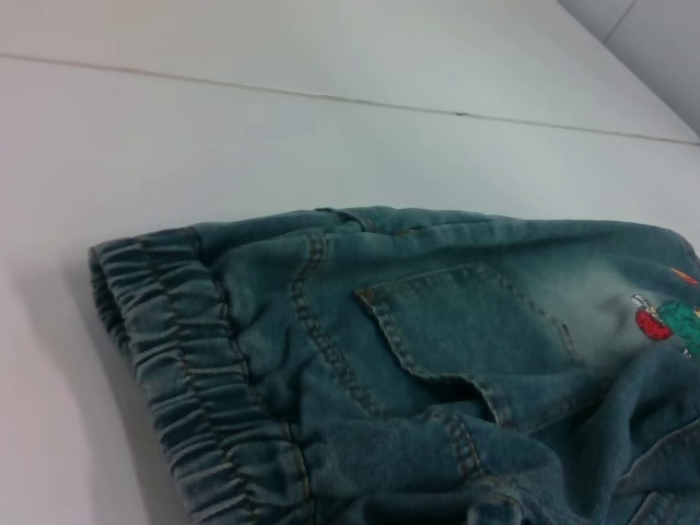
Is it the surface at (x=261, y=488) or the stitched back pocket at (x=470, y=327) that's closer to the camera?
Answer: the surface at (x=261, y=488)
Out of the surface at (x=602, y=436) and the surface at (x=508, y=206), which one is the farther away?
Answer: the surface at (x=508, y=206)
I want to know how far the surface at (x=148, y=230) is from the camera. Give it in centimetres.
Answer: 30.6 cm
Seen from the camera, which is farther off, the surface at (x=48, y=89) or the surface at (x=400, y=183)?
Answer: the surface at (x=400, y=183)
Say the depth of the surface at (x=450, y=397). Give it in centimetres.
Answer: 30.2 cm
Measure how far the surface at (x=450, y=397) and the surface at (x=261, y=488) are from each other. Give it in centimetres.
Answer: 10.3 cm
